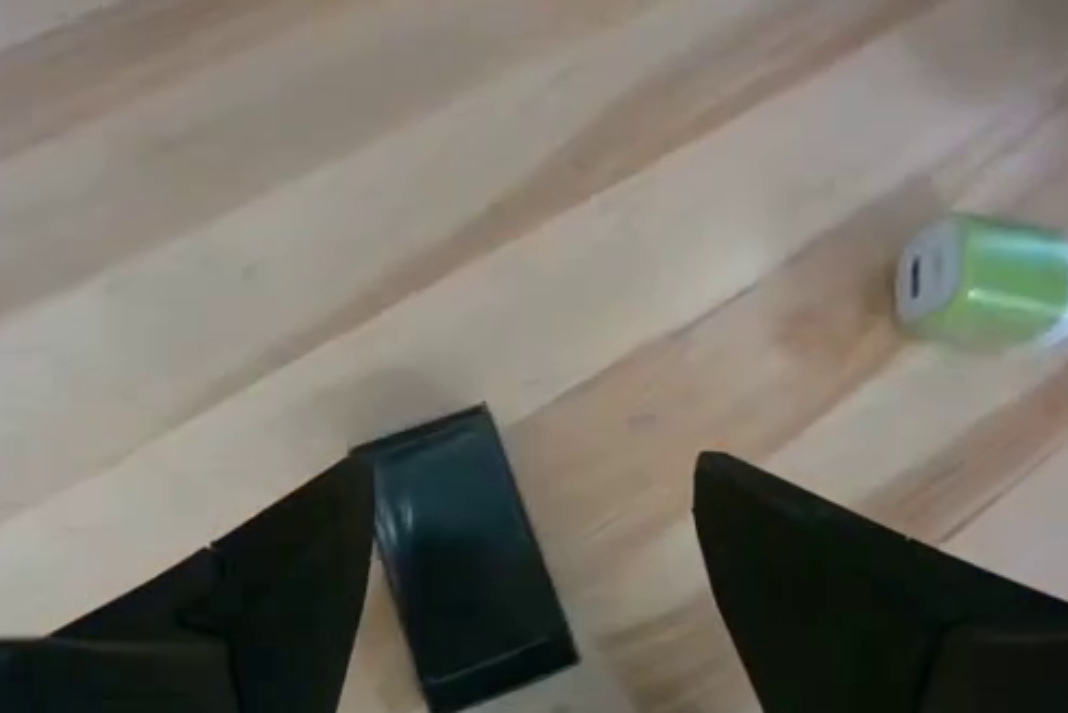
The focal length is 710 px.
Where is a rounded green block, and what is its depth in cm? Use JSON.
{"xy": [994, 280], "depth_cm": 18.2}
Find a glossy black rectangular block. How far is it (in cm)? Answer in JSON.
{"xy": [458, 557], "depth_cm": 15.7}
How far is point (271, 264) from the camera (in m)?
0.19
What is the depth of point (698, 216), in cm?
20.7
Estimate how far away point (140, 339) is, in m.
0.18
